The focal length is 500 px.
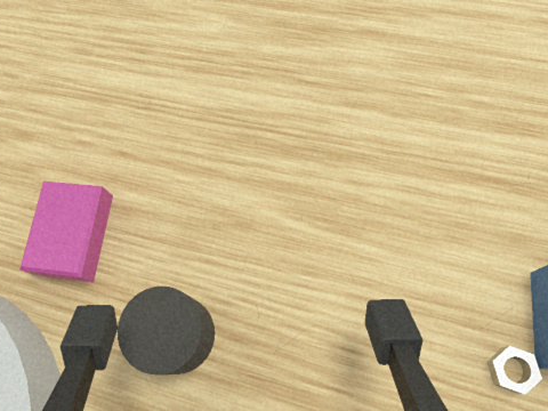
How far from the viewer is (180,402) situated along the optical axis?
0.577ft

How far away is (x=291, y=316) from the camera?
18.3 cm

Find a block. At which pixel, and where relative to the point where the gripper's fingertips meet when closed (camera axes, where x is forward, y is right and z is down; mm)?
(67, 231), offset (47, -69, -20)

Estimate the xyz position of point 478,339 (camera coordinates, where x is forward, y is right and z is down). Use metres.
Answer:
(0.176, 0.070, 0.046)

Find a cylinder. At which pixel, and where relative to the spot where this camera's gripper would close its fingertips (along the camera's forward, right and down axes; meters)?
[164,331], offset (0.023, -0.026, 0.011)

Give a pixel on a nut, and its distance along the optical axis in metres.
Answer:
[526, 364], 0.168 metres

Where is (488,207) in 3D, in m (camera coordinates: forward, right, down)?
(0.190, 0.078, 0.001)

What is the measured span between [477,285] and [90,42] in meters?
0.194

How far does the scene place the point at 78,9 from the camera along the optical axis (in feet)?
0.769

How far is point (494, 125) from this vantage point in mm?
200

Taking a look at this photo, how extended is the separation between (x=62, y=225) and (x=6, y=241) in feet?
0.113

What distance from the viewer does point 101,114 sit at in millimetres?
215

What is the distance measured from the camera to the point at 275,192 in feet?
0.650

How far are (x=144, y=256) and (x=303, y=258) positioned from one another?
0.203ft

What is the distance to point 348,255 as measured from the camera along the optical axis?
188 millimetres

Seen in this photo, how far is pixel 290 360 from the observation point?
178 mm

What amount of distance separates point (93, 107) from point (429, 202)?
0.147 metres
